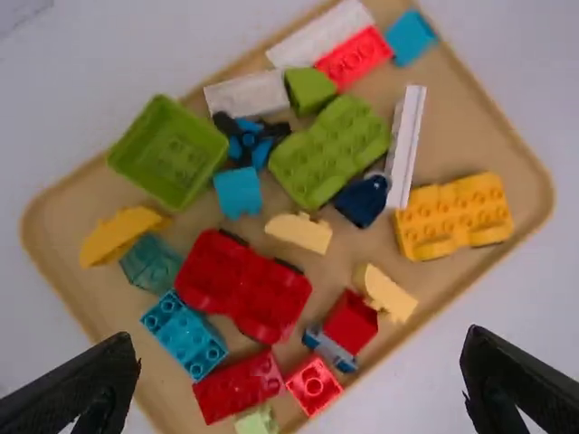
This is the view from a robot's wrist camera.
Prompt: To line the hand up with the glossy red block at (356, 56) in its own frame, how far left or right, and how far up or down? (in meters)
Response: Aligning the claw with the glossy red block at (356, 56) in gripper coordinates takes 0.050 meters right and 0.066 meters up.

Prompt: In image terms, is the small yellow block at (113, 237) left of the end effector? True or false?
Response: true

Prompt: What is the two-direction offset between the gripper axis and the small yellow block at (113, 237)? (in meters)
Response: The in-plane displacement from the gripper axis to the small yellow block at (113, 237) amounts to 0.133 meters left and 0.050 meters down.

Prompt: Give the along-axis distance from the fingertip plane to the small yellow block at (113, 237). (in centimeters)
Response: About 15.2 centimeters along the axis.

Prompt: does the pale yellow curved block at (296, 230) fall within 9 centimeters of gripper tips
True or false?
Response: false

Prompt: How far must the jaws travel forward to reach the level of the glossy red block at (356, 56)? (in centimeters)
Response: Close to 26.0 centimeters.

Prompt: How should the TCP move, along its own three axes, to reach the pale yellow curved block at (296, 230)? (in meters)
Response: The gripper should go 0.001 meters left, 0.049 meters down and 0.161 meters forward.

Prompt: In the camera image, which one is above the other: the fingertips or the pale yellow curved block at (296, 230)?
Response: The pale yellow curved block at (296, 230) appears above the fingertips in the camera image.

